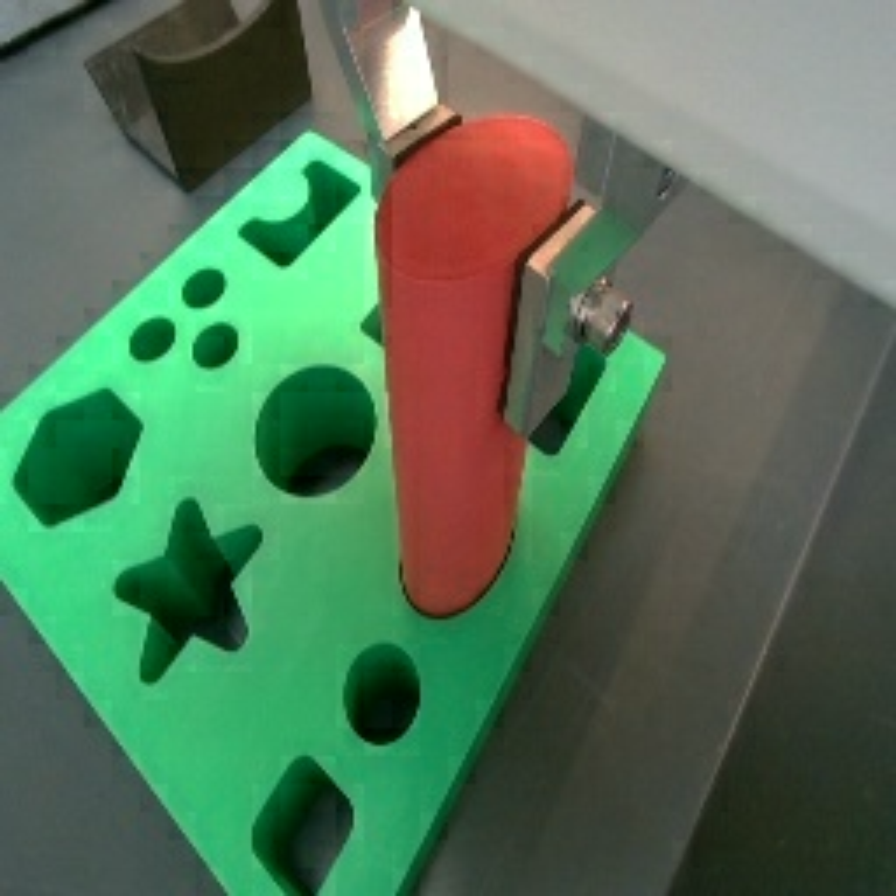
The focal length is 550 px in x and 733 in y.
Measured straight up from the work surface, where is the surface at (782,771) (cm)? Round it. Approx. 3 cm.
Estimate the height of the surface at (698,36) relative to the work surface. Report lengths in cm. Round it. Approx. 21 cm.
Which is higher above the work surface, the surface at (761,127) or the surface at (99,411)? The surface at (761,127).
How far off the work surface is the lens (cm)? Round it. Approx. 24 cm.
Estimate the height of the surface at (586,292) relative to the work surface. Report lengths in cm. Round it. Approx. 17 cm.
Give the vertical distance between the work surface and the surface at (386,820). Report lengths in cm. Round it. Approx. 5 cm.
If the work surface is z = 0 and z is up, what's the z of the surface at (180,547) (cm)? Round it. Approx. 4 cm.
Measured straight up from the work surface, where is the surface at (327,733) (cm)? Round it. Approx. 5 cm.
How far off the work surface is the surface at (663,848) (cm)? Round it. Approx. 0 cm.
